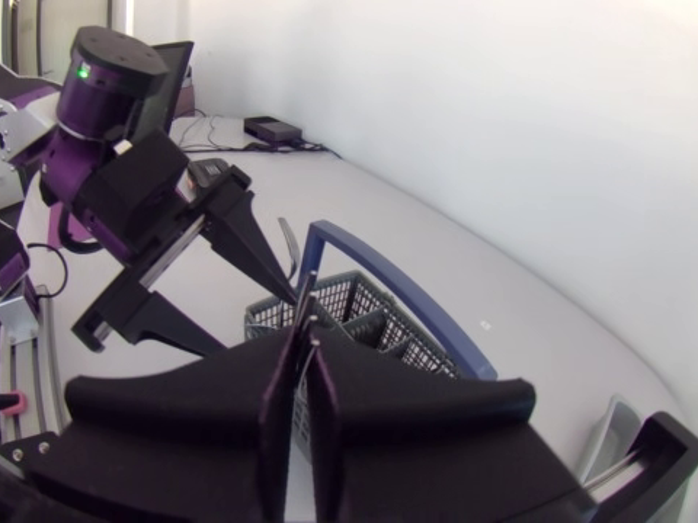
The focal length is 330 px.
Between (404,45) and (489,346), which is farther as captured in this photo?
(404,45)

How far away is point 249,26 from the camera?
47.74 inches

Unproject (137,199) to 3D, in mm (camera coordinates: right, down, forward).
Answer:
(-95, -28, 126)

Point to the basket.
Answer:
(341, 311)

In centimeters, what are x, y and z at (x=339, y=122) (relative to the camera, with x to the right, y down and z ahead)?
(-2.3, -46.0, 103.1)

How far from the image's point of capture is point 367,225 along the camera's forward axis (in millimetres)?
732

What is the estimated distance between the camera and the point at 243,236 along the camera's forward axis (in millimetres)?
212

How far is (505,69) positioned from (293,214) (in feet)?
1.960

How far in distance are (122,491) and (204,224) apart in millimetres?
206

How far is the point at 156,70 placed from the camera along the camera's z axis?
141 mm

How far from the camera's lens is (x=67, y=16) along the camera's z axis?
1.959 m

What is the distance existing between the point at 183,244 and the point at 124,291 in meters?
0.053

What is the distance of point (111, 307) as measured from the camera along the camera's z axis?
5.90 inches

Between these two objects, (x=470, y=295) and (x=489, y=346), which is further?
(x=470, y=295)

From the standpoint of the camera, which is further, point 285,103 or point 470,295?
point 285,103

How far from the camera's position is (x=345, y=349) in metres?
0.078

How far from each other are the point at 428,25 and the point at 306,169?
0.549 metres

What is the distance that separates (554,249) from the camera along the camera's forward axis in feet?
2.130
